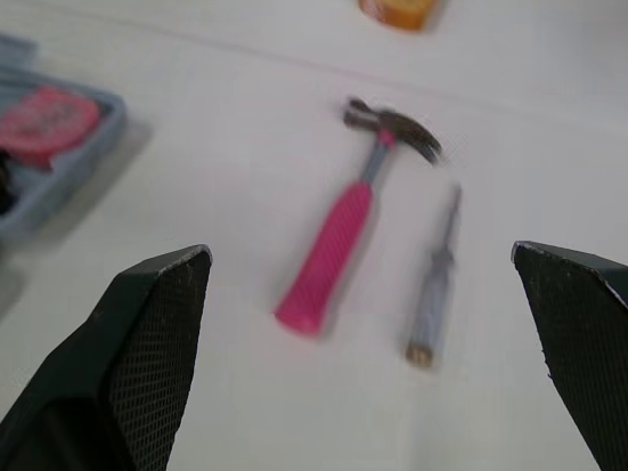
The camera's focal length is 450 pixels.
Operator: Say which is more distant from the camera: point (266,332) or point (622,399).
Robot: point (266,332)
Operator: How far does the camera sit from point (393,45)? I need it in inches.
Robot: 15.0
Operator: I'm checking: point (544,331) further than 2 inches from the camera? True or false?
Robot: true
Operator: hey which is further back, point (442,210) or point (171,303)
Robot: point (442,210)
